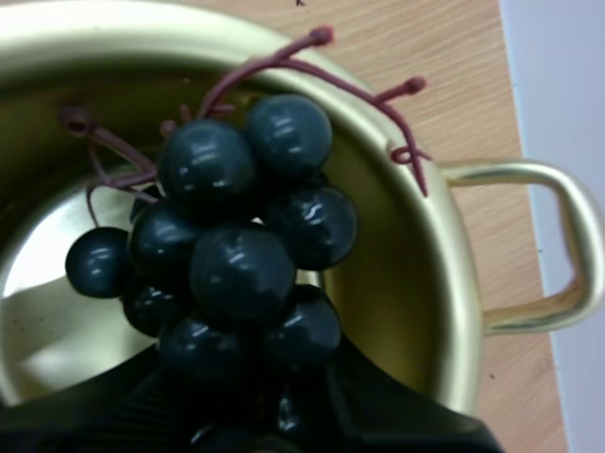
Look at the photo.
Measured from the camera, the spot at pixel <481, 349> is 10.5 centimetres away.
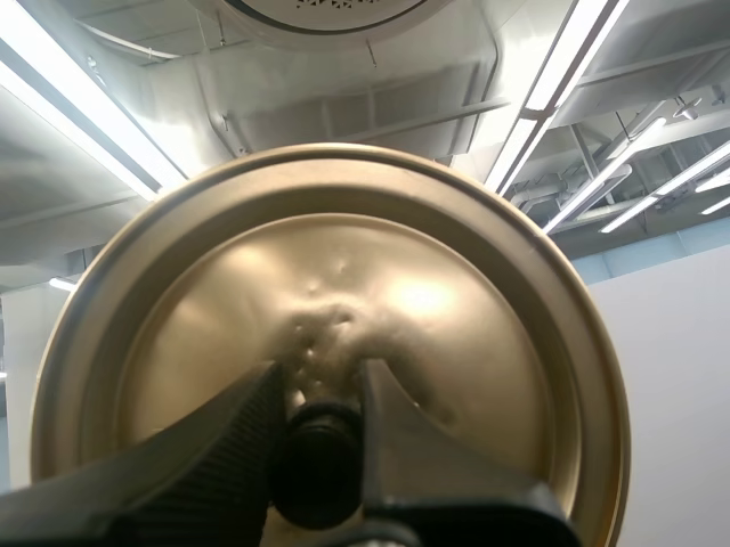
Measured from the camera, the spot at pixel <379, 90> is 211.7 centimetres away.
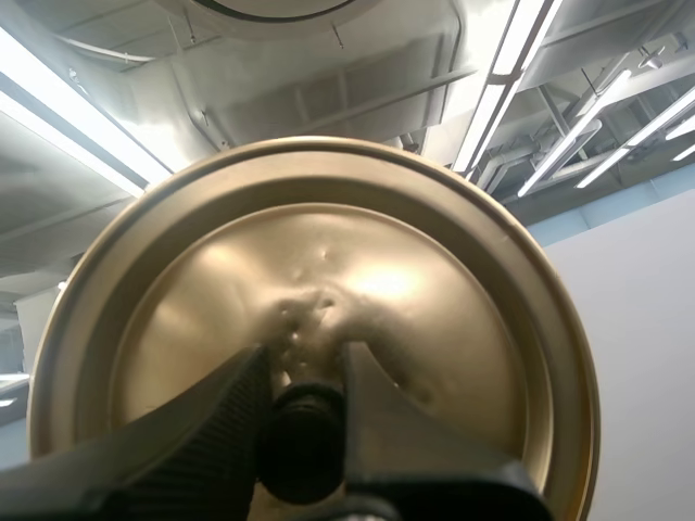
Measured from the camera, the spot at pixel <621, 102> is 484.4 centimetres away.
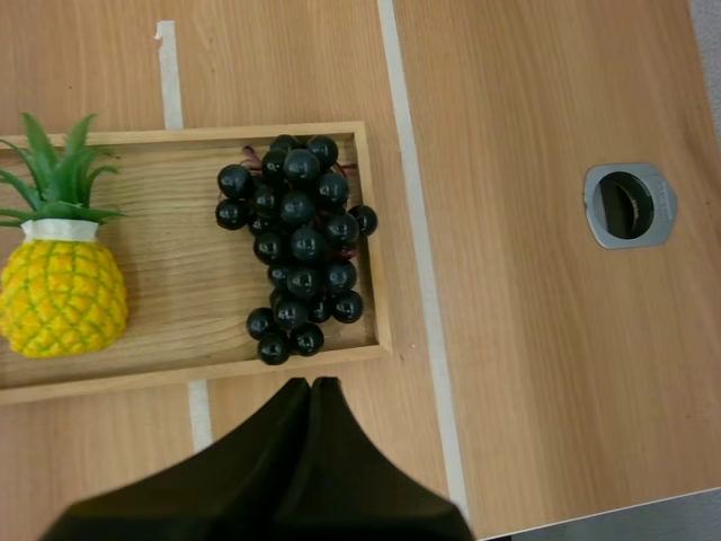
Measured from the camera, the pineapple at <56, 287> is 22.2 centimetres away.
